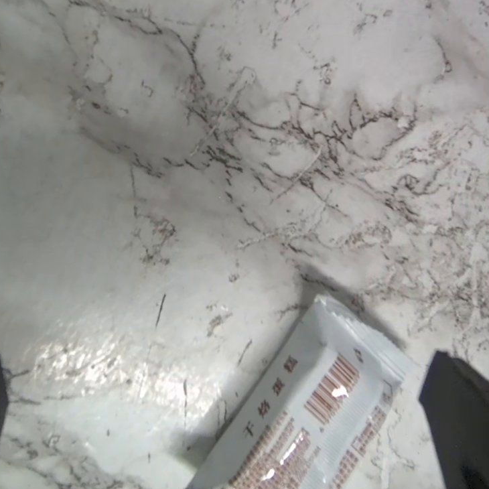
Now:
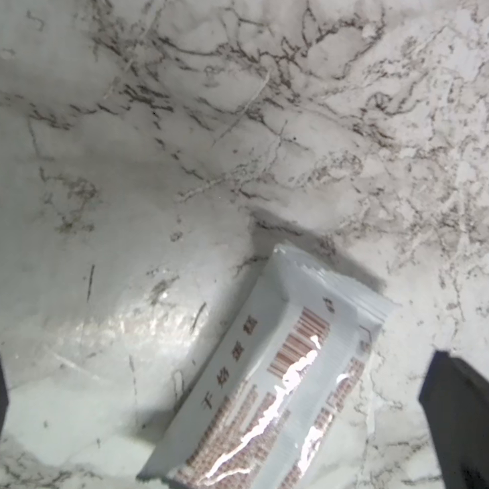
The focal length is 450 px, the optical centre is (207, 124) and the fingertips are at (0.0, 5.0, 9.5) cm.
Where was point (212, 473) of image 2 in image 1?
out of view
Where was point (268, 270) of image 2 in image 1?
[307, 317]
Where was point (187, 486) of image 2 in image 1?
out of view
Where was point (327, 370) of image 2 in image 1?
[354, 414]
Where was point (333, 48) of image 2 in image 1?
[373, 134]
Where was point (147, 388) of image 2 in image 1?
[195, 413]
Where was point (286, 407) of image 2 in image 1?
[316, 444]
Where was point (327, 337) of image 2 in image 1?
[356, 384]
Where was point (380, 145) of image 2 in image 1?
[407, 219]
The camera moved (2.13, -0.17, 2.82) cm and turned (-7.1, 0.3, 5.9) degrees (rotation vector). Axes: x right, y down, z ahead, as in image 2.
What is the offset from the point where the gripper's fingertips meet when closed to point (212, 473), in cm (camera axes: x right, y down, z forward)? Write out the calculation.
Same point in image 1: out of view, so can't triangulate
Estimated depth ≈ 12.6 cm
Right of the camera ≈ 0.1 cm
Down from the camera ≈ 9.2 cm
From the fingertips = (right, down, depth) − fingertips = (0.1, 9.2, 12.6) − (0.0, 5.0, 9.5) = (0.1, 4.2, 3.1) cm
Between the fingers? no
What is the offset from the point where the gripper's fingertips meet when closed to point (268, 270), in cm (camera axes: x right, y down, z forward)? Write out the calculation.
Same point in image 1: (307, 317)
Lens distortion: small
Corrected for the turn = (307, 317) rotated by (7.1, -0.3, -5.9) degrees = (316, 243)
Parallax in x = 316 − 268 = 48 px
Pixels from centre = 316 − 207 = 109 px
Depth = (focal length × move right − pixels from centre × move ahead) / parallax = (450 × 2.13 − 109 × 2.82) / 48 = (958.5 − 307.38) / 48 = 651.12 / 48 = 13.6 cm
Right of the camera ≈ 1.8 cm
Down from the camera ≈ 4.1 cm
From the fingertips = (right, down, depth) − fingertips = (1.8, 4.1, 13.6) − (0.0, 5.0, 9.5) = (1.8, -0.9, 4.1) cm
Between the fingers? no
